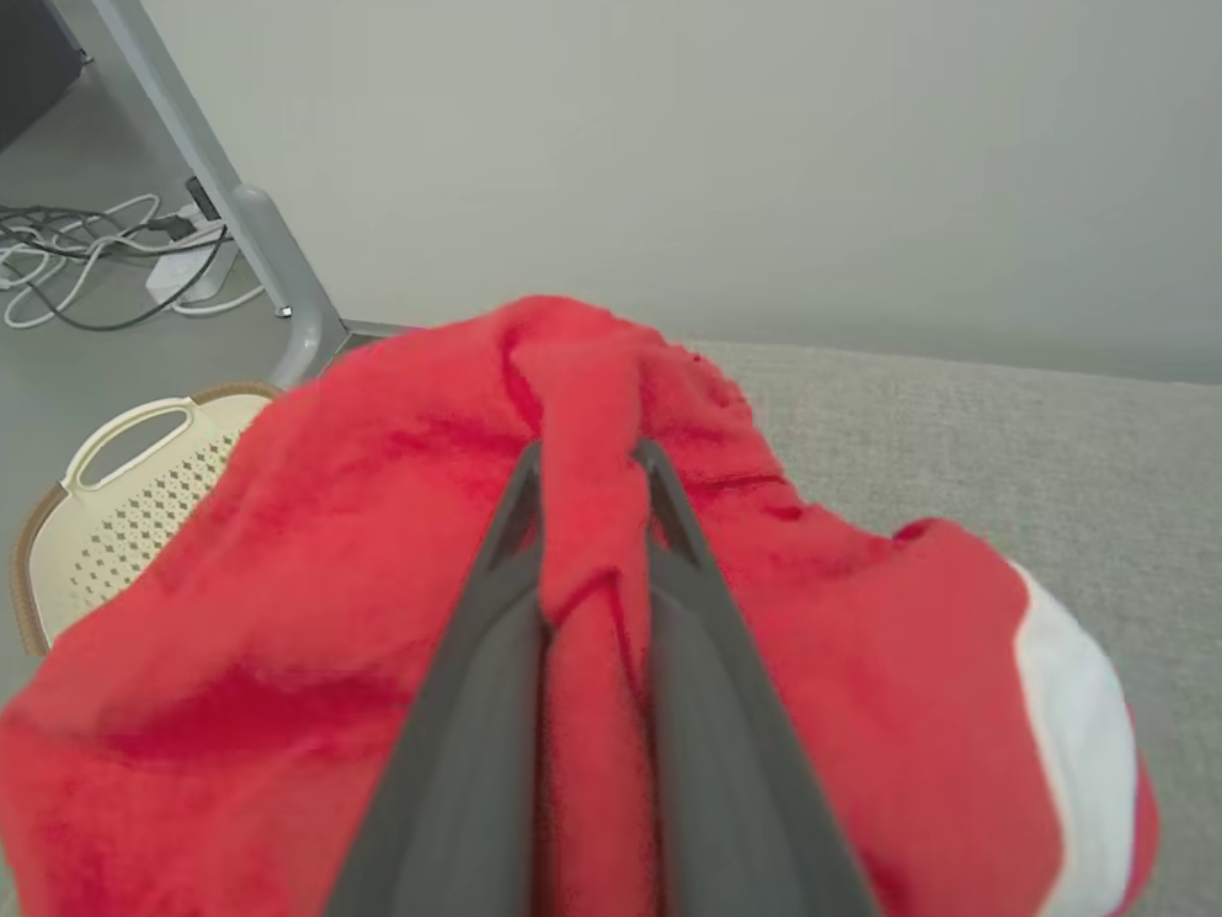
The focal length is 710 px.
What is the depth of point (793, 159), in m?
0.480
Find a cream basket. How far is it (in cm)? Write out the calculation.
Pixel: (98, 532)
Endpoints: (17, 626), (208, 390)
Apparent size = √((208 − 17)² + (626 − 390)²) = 304 px
True size ≈ 23.1 cm
Depth = focal length × true size ÷ apparent size = 710 × 23.1 ÷ 304 = 54.0 cm
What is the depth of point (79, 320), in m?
1.008
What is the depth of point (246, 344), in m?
0.914
